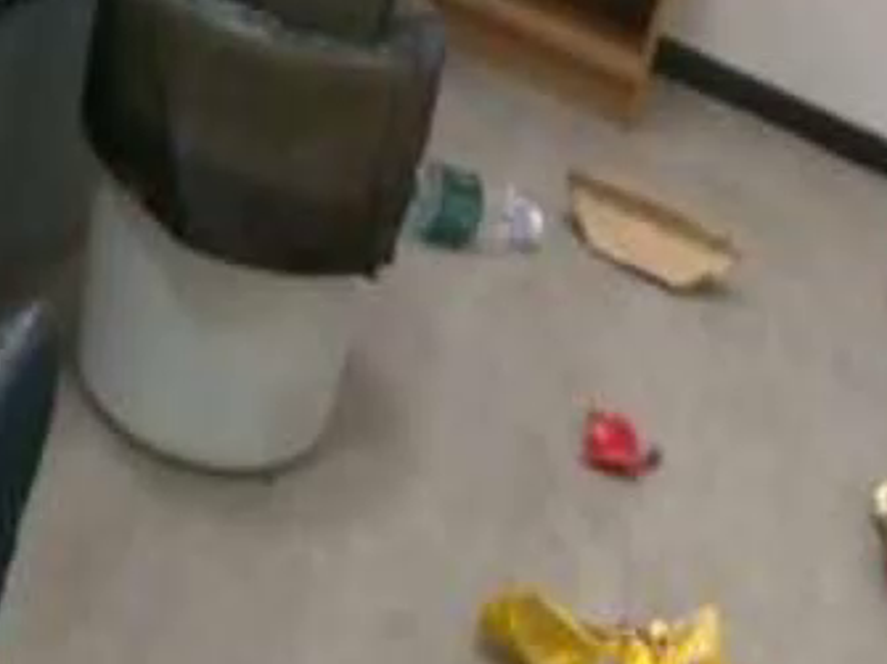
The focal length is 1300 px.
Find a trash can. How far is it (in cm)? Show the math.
Location: (263, 72)
Opposite edges: (101, 167), (406, 201)
Apparent span = sqrt((406 - 101)**2 + (201 - 167)**2) = 307 px
Real span ~ 20.6 cm
Distance from the camera = focal length * real span / apparent span = 1300 * 20.6 / 307 = 87.2 cm
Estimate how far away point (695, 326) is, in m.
1.39
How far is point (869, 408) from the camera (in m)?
1.39
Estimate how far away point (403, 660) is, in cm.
84.3
